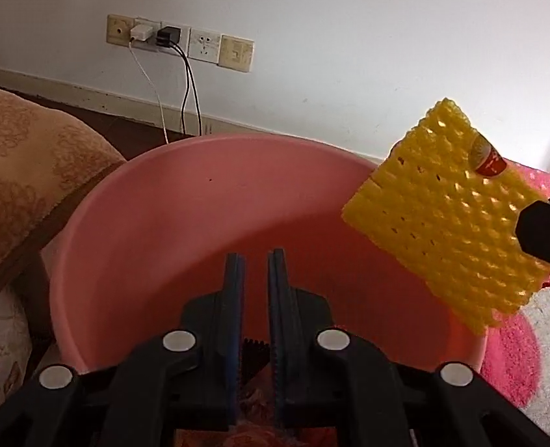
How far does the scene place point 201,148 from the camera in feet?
0.840

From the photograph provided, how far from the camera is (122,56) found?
1.018m

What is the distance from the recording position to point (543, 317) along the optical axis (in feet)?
0.754

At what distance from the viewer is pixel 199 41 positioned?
3.122ft

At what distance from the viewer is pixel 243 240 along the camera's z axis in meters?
0.312

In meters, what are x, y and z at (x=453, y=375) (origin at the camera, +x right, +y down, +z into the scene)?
(0.036, 0.032, 0.071)

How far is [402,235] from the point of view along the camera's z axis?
14.1 centimetres

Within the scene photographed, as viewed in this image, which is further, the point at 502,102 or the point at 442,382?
the point at 502,102

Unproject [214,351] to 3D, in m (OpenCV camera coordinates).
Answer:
(-0.013, 0.028, 0.084)

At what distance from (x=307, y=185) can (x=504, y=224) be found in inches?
6.80

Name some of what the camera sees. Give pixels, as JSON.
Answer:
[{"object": "net", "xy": [448, 233]}]

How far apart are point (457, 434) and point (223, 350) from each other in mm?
51

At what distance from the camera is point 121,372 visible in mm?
72

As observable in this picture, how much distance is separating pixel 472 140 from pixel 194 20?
0.965m

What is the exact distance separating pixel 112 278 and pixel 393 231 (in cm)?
16.8

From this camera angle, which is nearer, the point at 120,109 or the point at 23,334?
the point at 23,334

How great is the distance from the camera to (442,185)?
0.437 feet

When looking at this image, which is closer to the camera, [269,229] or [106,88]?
[269,229]
